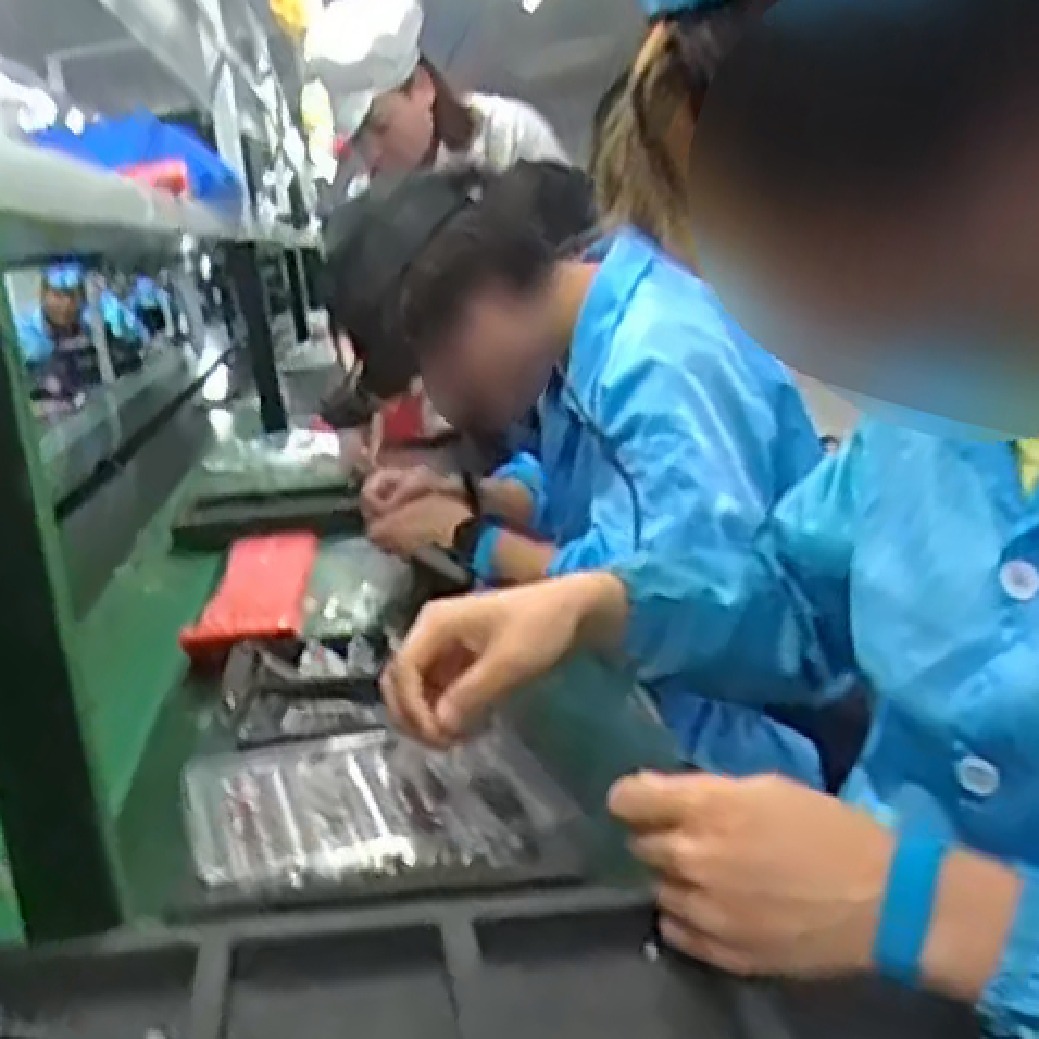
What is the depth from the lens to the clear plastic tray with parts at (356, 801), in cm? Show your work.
Edge pixels: (189, 846), (575, 806)
True size across the line of sight ≈ 24.0 cm
Size in the image = √((575 − 189)² + (846 − 806)²) = 388 px
Focal length ≈ 1310 px
Depth = focal length × true size ÷ size in the image = 1310 × 24.0 ÷ 388 = 81.0 cm
